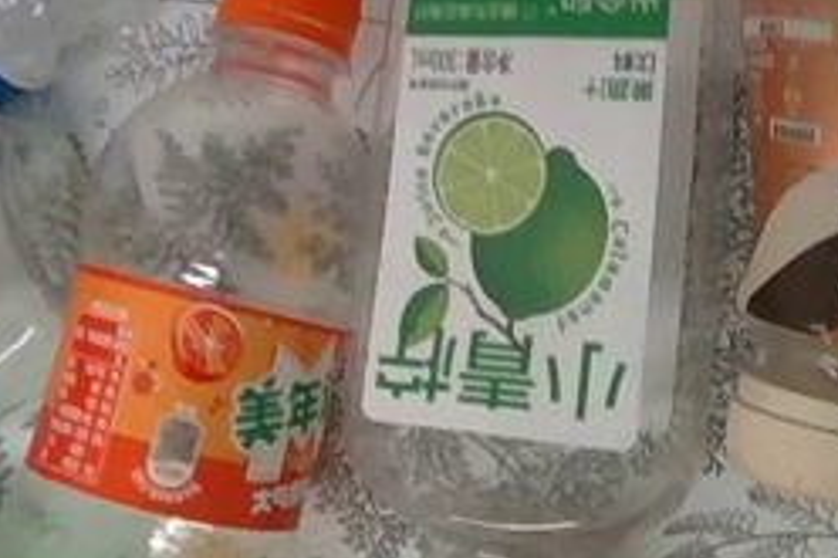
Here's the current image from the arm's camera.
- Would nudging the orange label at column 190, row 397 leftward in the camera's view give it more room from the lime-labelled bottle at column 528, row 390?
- Yes
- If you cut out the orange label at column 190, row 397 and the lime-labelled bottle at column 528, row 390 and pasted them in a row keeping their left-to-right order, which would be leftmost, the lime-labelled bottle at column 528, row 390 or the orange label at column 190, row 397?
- The orange label
